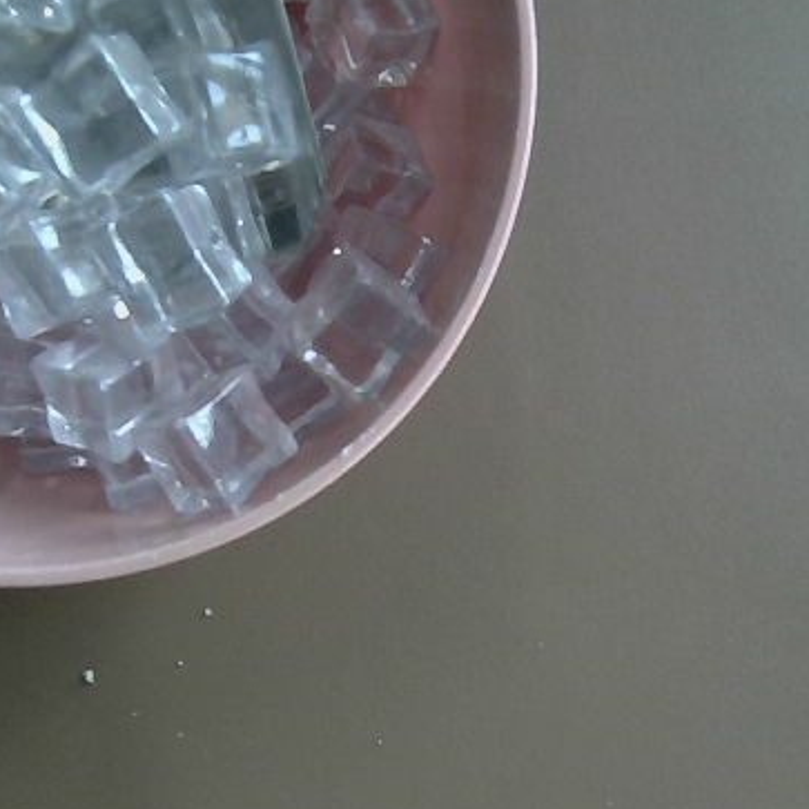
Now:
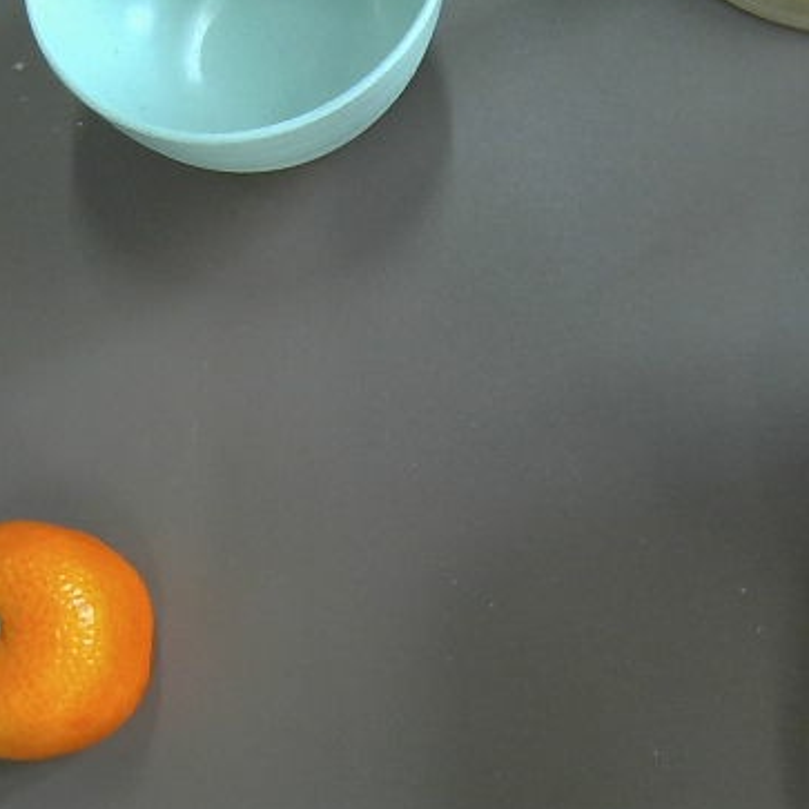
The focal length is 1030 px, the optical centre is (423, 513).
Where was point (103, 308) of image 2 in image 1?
out of view
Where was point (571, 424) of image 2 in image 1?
out of view
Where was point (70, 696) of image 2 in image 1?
out of view
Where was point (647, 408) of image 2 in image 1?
out of view
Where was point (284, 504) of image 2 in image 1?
out of view
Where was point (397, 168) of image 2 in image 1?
out of view
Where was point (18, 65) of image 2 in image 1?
out of view
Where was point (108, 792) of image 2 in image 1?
out of view
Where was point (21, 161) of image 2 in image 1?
out of view
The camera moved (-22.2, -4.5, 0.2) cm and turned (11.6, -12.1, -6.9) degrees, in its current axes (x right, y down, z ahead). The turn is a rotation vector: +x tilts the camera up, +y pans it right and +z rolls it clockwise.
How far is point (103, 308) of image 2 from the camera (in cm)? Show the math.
Same point in image 1: out of view, so can't triangulate
Depth: about 36.2 cm
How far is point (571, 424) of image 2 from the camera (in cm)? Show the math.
Same point in image 1: out of view, so can't triangulate
Depth: about 33.5 cm
